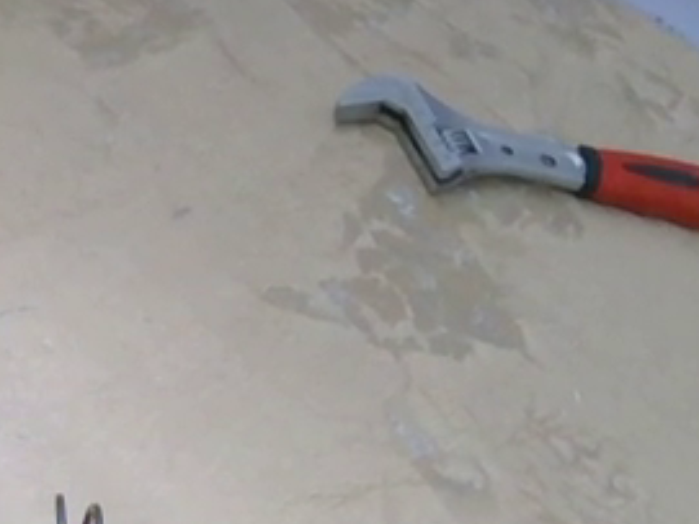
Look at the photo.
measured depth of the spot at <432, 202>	0.55 m
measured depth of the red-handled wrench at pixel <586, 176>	0.58 m
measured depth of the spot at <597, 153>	0.59 m
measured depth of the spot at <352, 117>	0.57 m
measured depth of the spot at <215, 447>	0.43 m
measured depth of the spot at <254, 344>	0.47 m
